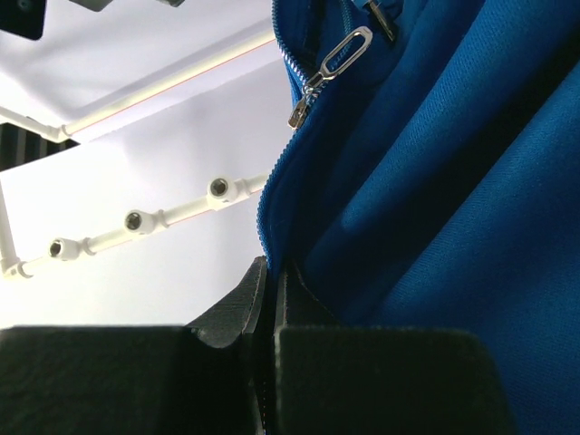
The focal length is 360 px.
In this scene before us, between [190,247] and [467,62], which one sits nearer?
[467,62]

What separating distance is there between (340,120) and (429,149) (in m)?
0.040

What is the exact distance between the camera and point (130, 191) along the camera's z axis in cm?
89.6

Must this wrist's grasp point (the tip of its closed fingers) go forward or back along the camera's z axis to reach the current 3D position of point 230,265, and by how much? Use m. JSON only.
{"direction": "forward", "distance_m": 0.627}

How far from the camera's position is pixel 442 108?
109 mm

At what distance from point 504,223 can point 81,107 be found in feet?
3.262

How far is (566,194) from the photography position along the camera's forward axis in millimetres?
104

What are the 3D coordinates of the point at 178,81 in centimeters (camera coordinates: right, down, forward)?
(-28.0, -34.2, 85.8)

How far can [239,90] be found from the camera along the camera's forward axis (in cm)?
91.7

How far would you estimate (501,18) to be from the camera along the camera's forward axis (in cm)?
10.1

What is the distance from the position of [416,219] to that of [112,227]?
89.8cm

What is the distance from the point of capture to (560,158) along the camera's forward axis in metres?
0.100

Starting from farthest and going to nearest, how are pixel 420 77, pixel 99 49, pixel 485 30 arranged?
pixel 99 49 → pixel 420 77 → pixel 485 30

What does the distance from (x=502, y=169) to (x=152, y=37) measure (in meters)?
0.839

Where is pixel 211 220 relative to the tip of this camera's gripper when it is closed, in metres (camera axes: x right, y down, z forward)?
(-0.181, -0.022, 0.672)

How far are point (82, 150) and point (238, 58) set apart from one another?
0.508 metres

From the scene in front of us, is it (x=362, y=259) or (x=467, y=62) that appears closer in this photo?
(x=467, y=62)

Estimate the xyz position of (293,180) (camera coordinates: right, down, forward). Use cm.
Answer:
(0.0, -1.5, 13.1)

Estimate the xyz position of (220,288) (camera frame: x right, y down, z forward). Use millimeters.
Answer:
(-156, 144, 765)

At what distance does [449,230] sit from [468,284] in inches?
0.76

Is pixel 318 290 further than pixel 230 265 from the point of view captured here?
No

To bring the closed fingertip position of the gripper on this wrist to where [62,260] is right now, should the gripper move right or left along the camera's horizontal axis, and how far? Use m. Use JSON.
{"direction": "left", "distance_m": 0.367}

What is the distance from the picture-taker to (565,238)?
11.1cm

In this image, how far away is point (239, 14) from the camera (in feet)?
2.541

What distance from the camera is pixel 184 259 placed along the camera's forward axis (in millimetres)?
805

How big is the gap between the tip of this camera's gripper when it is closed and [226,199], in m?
0.409

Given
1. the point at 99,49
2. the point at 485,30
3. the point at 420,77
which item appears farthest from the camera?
the point at 99,49
